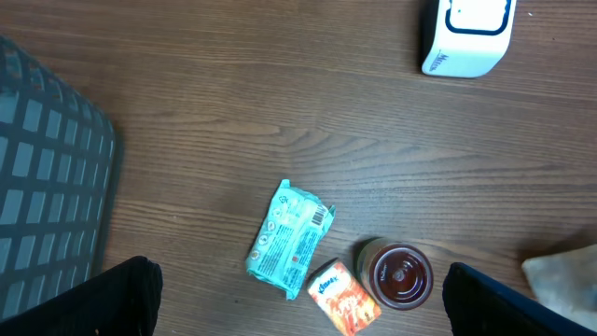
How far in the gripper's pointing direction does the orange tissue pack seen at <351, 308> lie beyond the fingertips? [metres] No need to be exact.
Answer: Approx. 0.17 m
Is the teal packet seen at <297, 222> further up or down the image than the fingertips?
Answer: Up
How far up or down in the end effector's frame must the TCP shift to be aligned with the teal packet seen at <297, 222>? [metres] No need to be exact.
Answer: 0.15 m down
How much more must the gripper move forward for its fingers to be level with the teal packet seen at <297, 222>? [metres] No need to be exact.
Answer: Approx. 0.23 m
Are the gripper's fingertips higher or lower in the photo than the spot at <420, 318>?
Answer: Higher
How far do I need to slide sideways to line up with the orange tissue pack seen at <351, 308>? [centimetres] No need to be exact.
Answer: 6 cm to the right
